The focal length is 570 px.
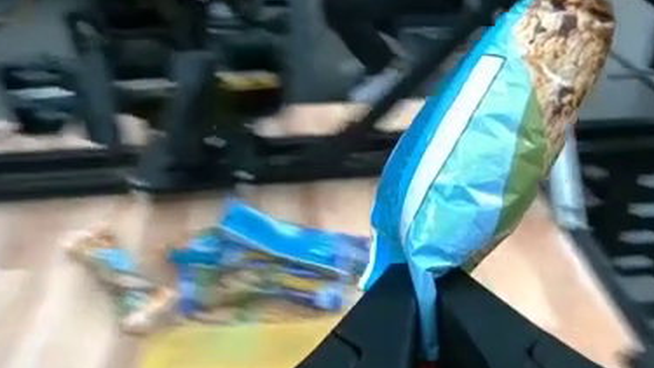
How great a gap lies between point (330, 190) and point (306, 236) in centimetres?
13.1

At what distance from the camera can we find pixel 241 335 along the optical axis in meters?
0.43

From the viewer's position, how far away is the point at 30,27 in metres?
3.45

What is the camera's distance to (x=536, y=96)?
9.7 centimetres

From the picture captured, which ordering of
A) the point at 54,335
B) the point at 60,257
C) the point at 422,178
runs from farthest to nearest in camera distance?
the point at 60,257 → the point at 54,335 → the point at 422,178

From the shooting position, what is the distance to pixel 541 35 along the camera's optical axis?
0.329ft

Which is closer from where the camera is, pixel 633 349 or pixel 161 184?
pixel 633 349

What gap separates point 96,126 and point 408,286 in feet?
1.14

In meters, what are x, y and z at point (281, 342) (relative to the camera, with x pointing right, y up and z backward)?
(-0.033, -0.119, -0.426)

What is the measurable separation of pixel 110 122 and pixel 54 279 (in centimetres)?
19.4

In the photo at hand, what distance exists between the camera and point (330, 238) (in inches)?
18.50

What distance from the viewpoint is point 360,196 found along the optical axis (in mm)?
594

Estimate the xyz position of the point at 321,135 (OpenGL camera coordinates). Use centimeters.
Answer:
(-0.5, 5.6, -65.7)

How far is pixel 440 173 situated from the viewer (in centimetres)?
9.5

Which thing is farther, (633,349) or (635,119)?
(635,119)

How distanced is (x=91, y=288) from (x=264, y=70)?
24.1 centimetres

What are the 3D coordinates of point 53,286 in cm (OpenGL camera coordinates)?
(-23.3, -8.8, -49.9)

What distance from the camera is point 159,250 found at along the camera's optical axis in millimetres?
530

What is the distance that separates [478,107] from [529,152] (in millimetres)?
12

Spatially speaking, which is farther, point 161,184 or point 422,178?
point 161,184

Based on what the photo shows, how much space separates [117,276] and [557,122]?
1.475 ft

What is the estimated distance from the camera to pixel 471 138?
96mm

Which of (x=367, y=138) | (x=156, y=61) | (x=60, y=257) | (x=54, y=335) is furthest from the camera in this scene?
(x=367, y=138)
